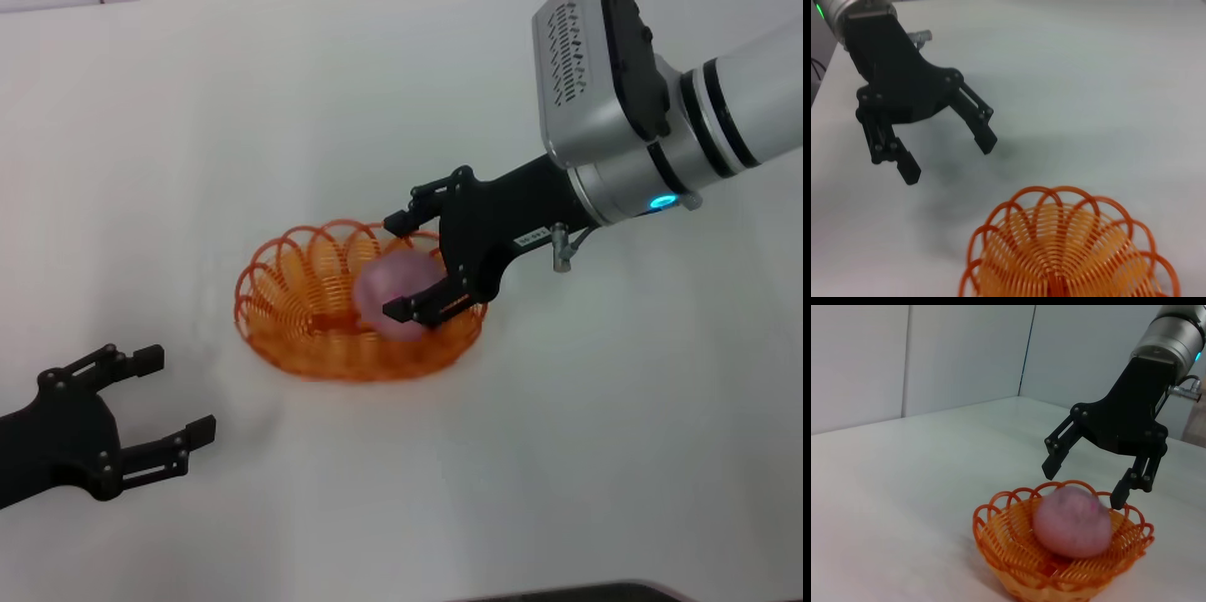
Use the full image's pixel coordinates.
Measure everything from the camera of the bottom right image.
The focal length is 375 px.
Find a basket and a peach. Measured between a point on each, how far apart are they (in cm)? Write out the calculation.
Basket: pixel (1008, 547), depth: about 28.6 cm
Peach: pixel (1071, 521), depth: about 27.8 cm
Offset in the image plane: about 5.1 cm
Depth offset = 28.6 - 27.8 = 0.8 cm
Total distance = sqrt(offset in the image plane^2 + depth offset^2) = sqrt(5.1^2 + 0.8^2) = 5.2 cm
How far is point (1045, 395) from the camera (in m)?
0.832
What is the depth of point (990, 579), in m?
0.268
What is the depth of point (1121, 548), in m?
0.293
